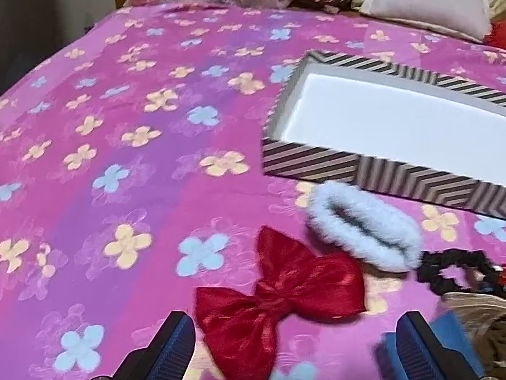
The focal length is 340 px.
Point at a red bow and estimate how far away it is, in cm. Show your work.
Pixel: (317, 288)
Edge pixels: (211, 352), (331, 253)
Span in pixels = √((331 − 211)² + (352 − 253)²) = 156 px
Real span ≈ 9.5 cm
Depth = focal length × real span ÷ span in pixels = 340 × 9.5 ÷ 156 = 20.7 cm
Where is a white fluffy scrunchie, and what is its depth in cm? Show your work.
Pixel: (349, 217)
Edge pixels: (310, 196), (419, 256)
Span in pixels = √((419 − 310)² + (256 − 196)²) = 124 px
Real span ≈ 8.1 cm
Depth = focal length × real span ÷ span in pixels = 340 × 8.1 ÷ 124 = 22.2 cm
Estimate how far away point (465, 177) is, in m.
0.251
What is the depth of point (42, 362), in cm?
17.2
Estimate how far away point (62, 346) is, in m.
0.183
